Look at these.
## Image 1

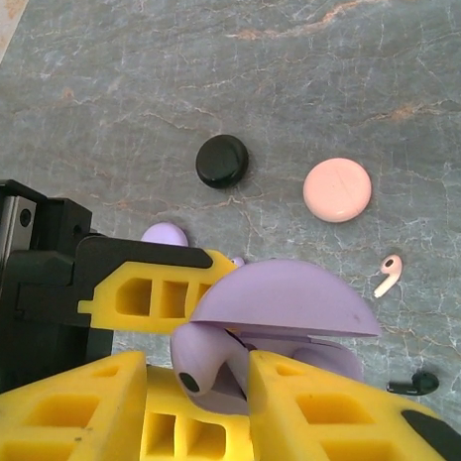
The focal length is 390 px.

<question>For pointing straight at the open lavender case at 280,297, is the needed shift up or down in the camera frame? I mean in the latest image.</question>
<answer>Up.</answer>
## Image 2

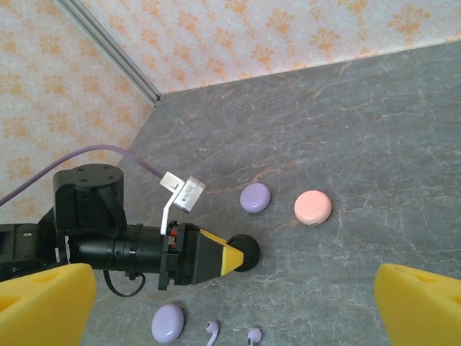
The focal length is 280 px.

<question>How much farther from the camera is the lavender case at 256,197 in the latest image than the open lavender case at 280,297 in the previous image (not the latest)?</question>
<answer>34.3 cm.</answer>
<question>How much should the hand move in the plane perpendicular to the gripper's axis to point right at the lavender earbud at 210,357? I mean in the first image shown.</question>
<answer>0.3 cm to the right, 0.5 cm up.</answer>
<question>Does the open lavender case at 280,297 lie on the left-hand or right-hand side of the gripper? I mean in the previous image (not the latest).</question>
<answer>Right.</answer>
